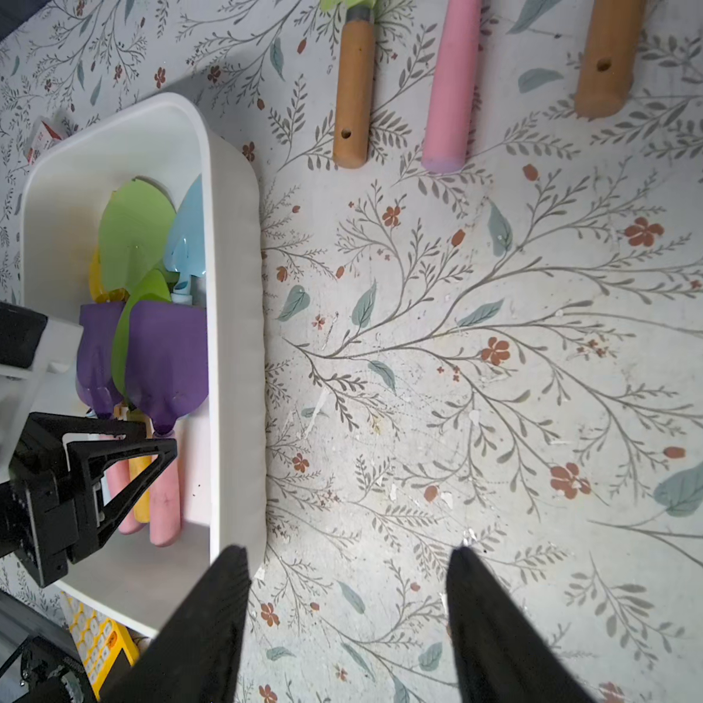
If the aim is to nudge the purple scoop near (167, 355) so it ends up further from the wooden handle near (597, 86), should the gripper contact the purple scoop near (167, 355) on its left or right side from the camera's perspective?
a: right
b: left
a
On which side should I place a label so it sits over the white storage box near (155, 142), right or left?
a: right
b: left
b
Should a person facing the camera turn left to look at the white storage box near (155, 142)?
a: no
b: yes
a
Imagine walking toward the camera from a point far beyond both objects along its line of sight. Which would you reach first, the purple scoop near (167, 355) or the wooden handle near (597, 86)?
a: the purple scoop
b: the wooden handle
a
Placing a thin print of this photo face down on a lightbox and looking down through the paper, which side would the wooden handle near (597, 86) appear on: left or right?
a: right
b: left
b
